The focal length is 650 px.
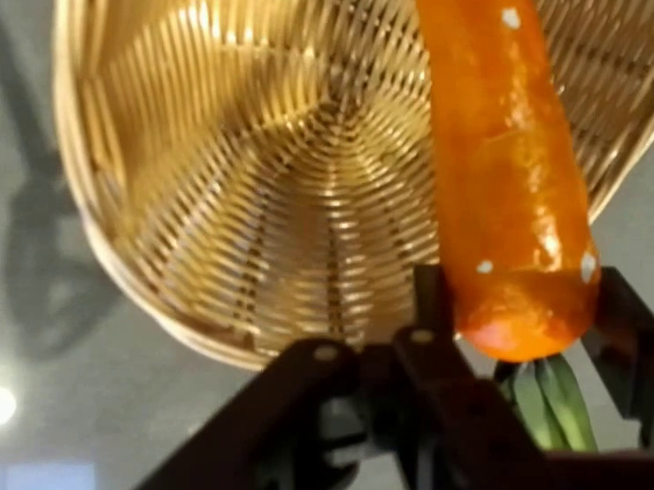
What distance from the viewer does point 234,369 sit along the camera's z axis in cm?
26.6

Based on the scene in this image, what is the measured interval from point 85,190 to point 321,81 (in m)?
0.086

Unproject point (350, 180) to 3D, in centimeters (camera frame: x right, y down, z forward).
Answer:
(0.8, -2.2, 22.4)

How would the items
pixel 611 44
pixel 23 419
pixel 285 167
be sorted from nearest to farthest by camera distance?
1. pixel 611 44
2. pixel 285 167
3. pixel 23 419

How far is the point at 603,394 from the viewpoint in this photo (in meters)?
0.367

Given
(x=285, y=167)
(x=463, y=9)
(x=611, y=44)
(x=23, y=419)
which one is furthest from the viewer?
(x=23, y=419)

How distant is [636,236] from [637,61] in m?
0.136

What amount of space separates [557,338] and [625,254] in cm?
18.0

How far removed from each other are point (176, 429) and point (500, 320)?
0.171 metres

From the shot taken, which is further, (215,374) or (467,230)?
(215,374)

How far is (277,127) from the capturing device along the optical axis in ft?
0.679

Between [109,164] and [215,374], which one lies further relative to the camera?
[215,374]

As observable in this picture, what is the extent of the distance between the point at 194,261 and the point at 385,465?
204 mm

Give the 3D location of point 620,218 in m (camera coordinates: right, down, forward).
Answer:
(0.135, -0.012, 0.285)

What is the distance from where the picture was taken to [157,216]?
0.170 meters

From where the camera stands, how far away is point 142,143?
0.529ft

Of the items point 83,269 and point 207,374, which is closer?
point 83,269

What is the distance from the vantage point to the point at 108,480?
10.95 inches

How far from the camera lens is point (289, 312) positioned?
198 mm

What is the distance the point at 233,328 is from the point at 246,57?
0.078 m

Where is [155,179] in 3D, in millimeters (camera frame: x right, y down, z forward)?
(-43, -16, 170)

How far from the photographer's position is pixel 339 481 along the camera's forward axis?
11.9cm

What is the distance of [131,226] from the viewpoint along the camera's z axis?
0.159 meters
